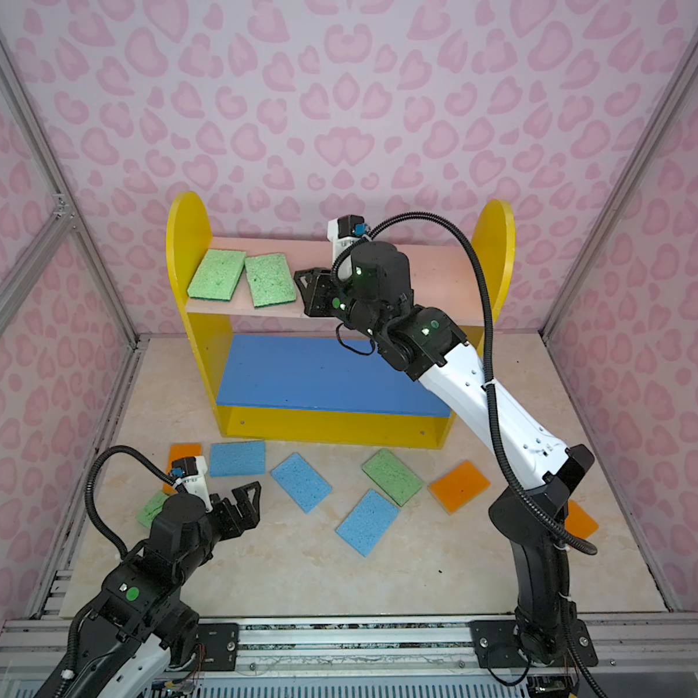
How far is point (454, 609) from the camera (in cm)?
79.1
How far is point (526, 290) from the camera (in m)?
1.159
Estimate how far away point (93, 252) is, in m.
1.029
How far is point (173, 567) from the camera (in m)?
0.560
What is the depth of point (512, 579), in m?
0.822
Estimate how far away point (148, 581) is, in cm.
55.2
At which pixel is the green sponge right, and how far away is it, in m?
(383, 467), 0.948 m
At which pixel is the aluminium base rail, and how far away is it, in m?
(24, 647), 0.768 m
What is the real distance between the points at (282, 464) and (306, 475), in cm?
5.8
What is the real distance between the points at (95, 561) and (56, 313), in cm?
52.1
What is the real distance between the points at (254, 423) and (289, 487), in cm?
18.7
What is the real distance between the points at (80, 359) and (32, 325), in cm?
17.4
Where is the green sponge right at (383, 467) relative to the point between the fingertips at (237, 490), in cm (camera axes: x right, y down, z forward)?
28.8, -0.5, 16.6
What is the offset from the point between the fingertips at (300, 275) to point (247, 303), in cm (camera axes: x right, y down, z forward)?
-8.7, 4.5, 0.2
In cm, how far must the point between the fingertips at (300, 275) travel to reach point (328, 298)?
11.1
